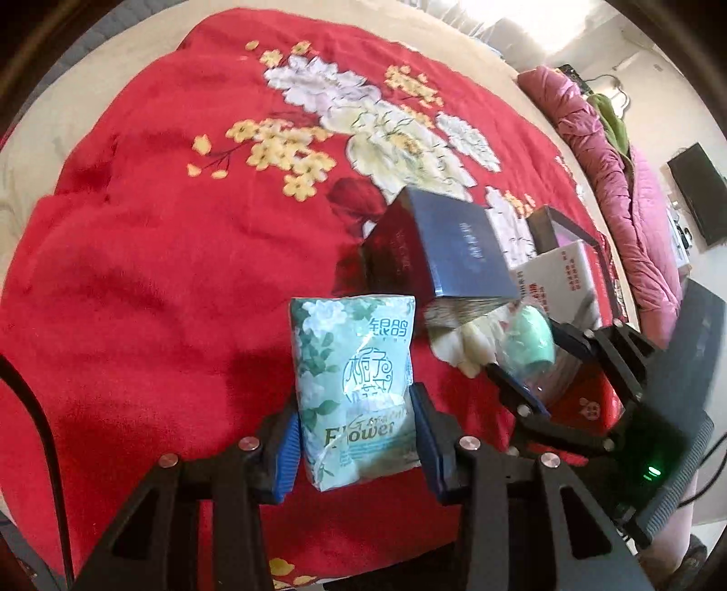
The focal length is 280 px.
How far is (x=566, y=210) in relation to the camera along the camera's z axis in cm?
38.8

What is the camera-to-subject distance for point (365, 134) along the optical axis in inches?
8.87

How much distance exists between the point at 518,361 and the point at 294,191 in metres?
0.191

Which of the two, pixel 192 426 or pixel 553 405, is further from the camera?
pixel 553 405

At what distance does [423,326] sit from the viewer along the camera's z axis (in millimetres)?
185

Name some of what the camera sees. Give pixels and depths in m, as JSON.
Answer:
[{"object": "pale green tissue pack", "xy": [355, 387], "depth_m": 0.096}, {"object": "red floral blanket", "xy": [159, 237], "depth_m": 0.130}, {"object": "dark blue box", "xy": [459, 246], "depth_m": 0.151}]

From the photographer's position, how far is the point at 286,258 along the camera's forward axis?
16.8 centimetres

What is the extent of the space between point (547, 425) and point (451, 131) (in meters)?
0.357

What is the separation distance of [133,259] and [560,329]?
0.932ft

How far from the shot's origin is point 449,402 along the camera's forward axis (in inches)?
7.70

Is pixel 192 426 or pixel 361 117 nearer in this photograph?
pixel 192 426

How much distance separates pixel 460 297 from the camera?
0.461 ft

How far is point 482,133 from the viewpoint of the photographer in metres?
0.337

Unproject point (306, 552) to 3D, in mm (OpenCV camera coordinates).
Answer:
(-32, 139, 120)

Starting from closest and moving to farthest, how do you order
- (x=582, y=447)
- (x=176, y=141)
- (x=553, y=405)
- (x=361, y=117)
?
(x=582, y=447), (x=176, y=141), (x=553, y=405), (x=361, y=117)

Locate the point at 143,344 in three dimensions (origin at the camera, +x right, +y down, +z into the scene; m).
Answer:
(-0.119, 0.015, 0.119)

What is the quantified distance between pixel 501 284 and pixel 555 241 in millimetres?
202

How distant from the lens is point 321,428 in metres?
0.092
